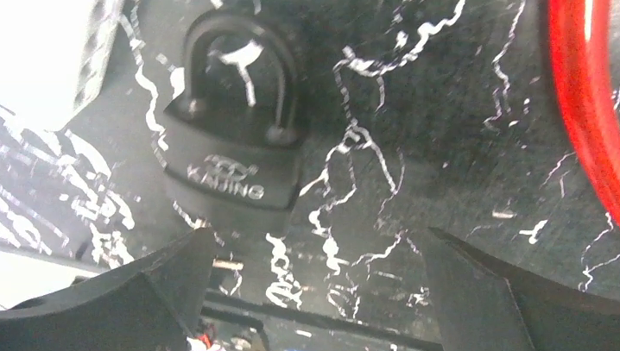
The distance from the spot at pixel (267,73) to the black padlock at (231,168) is 3.8 centimetres.
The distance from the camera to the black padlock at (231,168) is 14.2 centimetres.
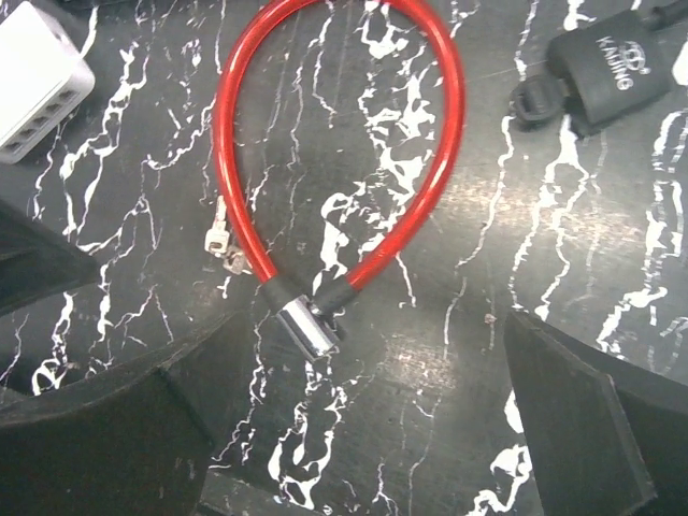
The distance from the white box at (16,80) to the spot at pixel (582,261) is 41.3 centimetres.
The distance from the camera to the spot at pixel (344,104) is 31.3 centimetres.
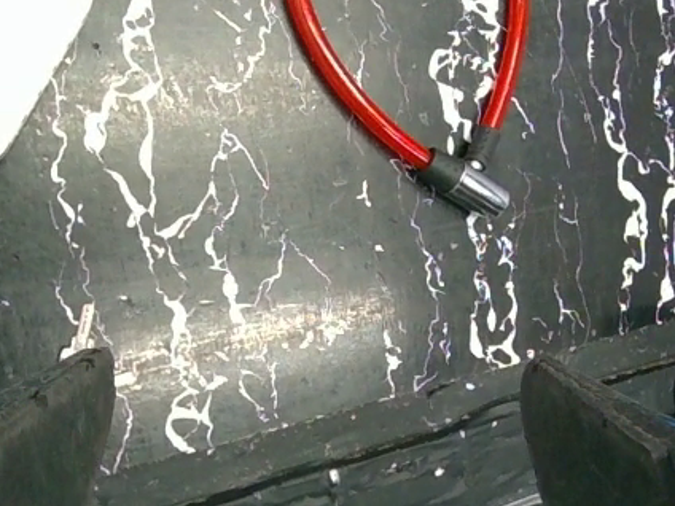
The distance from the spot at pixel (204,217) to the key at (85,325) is 8.7 centimetres.
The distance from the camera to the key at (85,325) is 36.4 centimetres.
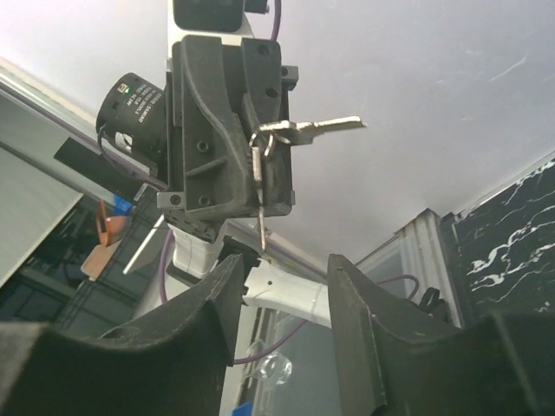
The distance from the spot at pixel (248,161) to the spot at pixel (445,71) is 56.3 centimetres.
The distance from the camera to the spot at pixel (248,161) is 15.2 centimetres.
